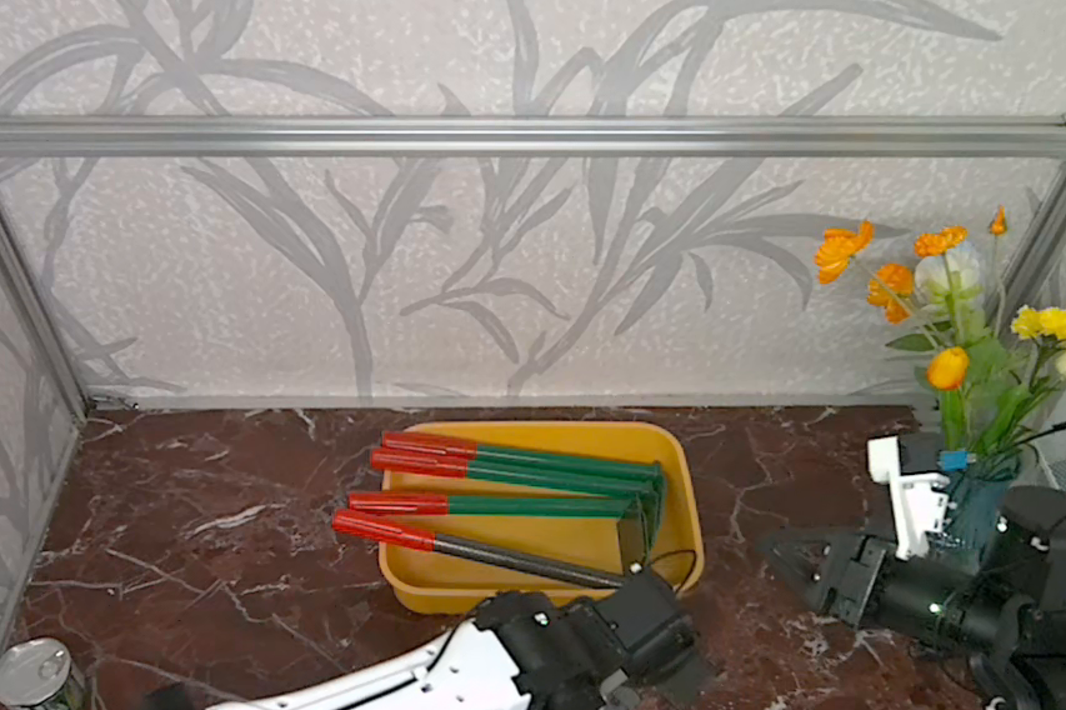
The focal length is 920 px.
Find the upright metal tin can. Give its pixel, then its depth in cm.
(36, 678), 91.5 cm
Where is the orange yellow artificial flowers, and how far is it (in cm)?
(992, 371), 89.0 cm
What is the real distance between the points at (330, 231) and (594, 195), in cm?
30.9
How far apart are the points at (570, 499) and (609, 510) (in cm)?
4.9
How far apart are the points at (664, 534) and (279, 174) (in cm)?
59.6
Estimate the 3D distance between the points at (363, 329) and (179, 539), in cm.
35.0
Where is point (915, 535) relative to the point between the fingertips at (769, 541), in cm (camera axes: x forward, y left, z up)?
-7.1, -8.3, 0.9
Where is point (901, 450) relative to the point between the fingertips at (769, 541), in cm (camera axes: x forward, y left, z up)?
-6.9, -7.4, 7.0
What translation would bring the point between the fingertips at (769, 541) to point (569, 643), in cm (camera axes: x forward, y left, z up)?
-16.6, 17.6, -5.2
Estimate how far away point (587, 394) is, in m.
1.266
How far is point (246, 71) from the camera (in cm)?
93.0
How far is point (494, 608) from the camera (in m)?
0.574
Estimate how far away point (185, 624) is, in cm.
102.5
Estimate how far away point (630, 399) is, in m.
1.260
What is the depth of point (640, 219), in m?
1.070
